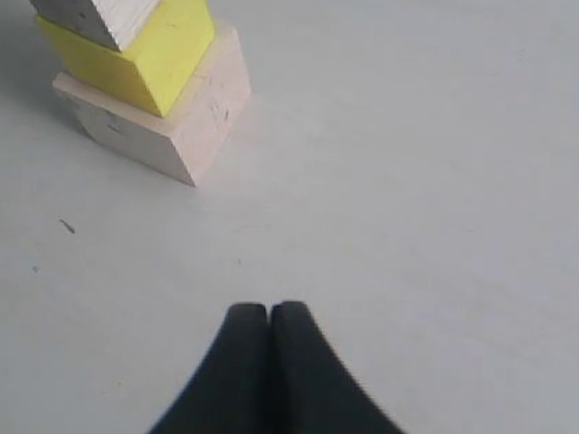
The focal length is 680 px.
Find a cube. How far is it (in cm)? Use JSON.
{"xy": [177, 145], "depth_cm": 38.5}
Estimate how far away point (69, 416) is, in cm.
39.4
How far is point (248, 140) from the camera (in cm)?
45.0
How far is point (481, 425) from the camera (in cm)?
36.7
